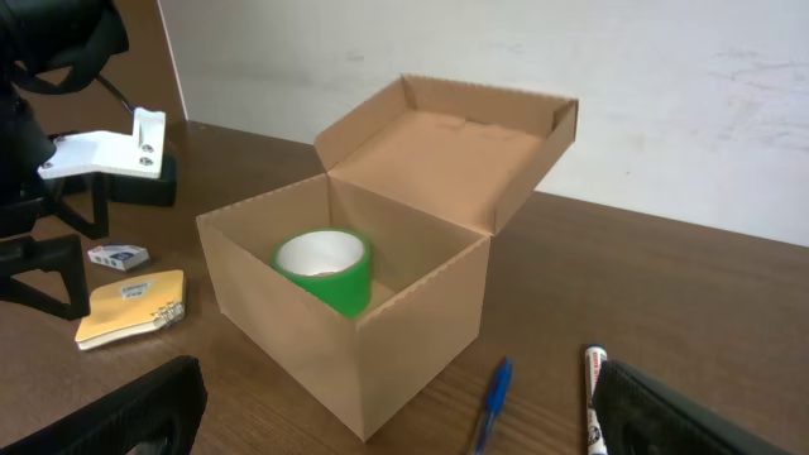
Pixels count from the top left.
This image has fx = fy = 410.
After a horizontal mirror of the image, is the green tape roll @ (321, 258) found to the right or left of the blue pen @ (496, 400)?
Right

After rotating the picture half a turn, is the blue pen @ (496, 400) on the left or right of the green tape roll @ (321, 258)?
Left

